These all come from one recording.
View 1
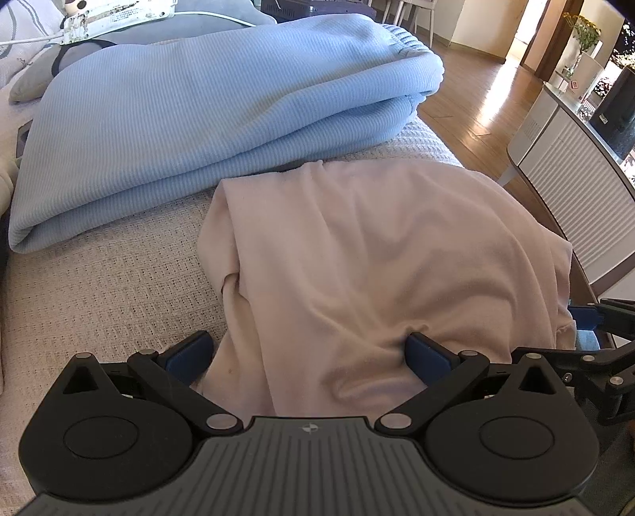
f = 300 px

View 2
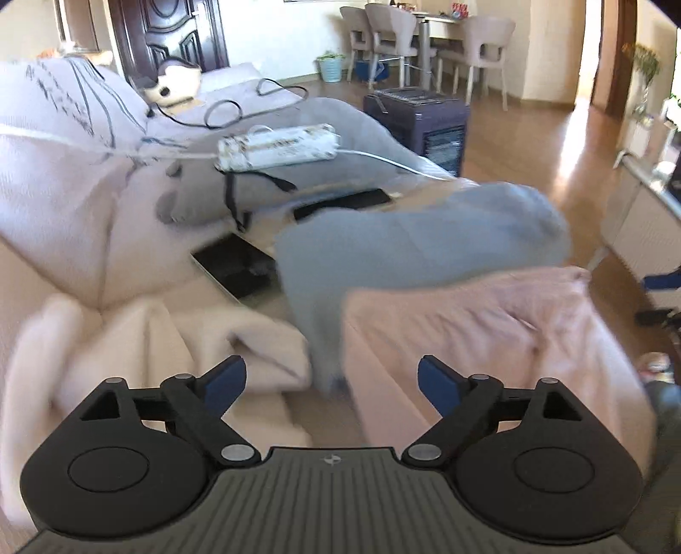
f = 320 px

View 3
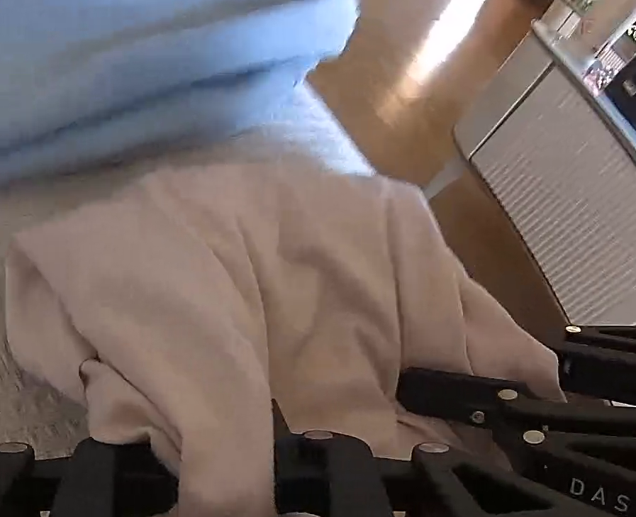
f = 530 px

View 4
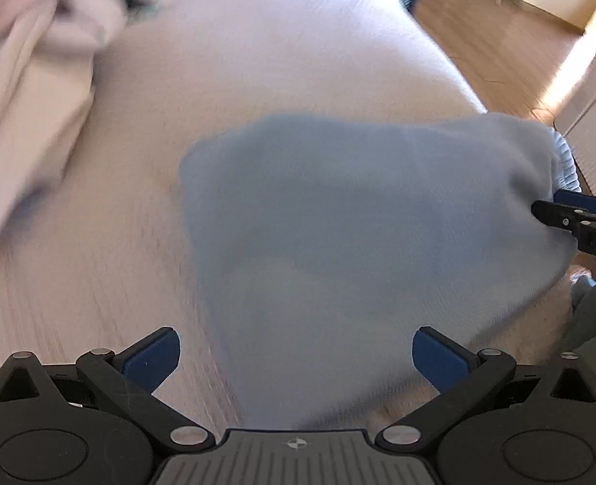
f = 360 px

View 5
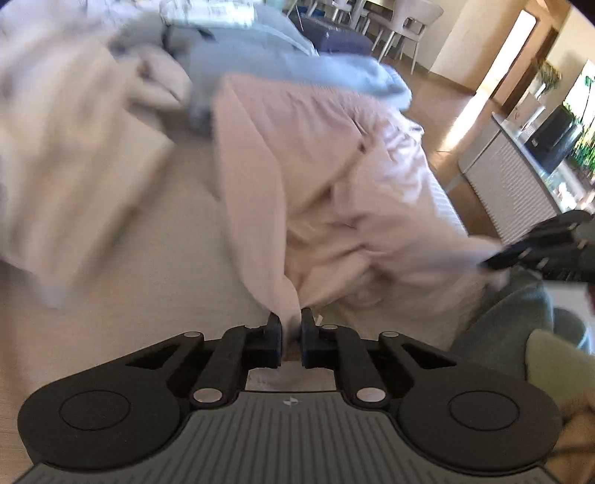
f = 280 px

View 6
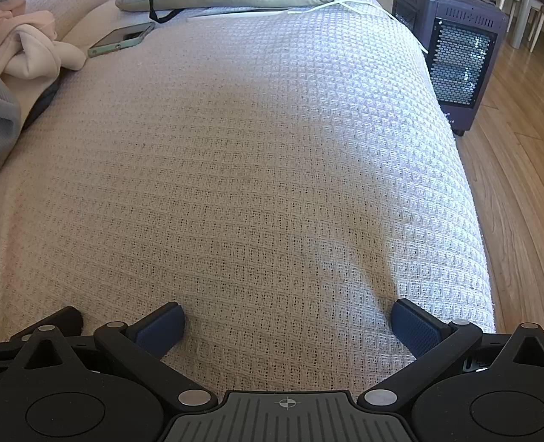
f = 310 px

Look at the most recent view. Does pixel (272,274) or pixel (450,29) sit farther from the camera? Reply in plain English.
Of the pair pixel (272,274) and pixel (450,29), the one farther out is pixel (450,29).

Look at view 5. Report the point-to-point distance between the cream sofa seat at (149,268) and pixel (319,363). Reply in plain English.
The straight-line distance between the cream sofa seat at (149,268) and pixel (319,363) is 7.0 inches.

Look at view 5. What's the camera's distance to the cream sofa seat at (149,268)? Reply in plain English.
The camera is separated from the cream sofa seat at (149,268) by 8.4 inches.

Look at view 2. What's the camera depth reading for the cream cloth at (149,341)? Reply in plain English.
The camera's distance to the cream cloth at (149,341) comes out to 7.2 inches.

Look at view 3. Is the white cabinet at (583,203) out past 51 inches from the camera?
no

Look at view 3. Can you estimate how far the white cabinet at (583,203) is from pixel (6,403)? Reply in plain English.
In the real scene, pixel (6,403) and the white cabinet at (583,203) are separated by 31.3 inches, point to point.

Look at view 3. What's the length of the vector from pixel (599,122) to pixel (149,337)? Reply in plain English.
Pixel (149,337) lies at a distance from pixel (599,122) of about 30.5 inches.

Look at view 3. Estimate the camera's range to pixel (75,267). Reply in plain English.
The camera sees pixel (75,267) at a depth of 4.7 inches.

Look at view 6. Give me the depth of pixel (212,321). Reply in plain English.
In camera coordinates, pixel (212,321) has a depth of 5.5 inches.

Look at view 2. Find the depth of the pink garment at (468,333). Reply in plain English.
The distance from the camera to the pink garment at (468,333) is 10.3 inches.

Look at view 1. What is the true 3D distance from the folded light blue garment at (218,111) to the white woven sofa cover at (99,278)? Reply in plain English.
distance from the folded light blue garment at (218,111) to the white woven sofa cover at (99,278) is roughly 4.6 inches

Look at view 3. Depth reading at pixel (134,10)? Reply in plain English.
From where the picture was taken, pixel (134,10) is about 7.0 inches away.

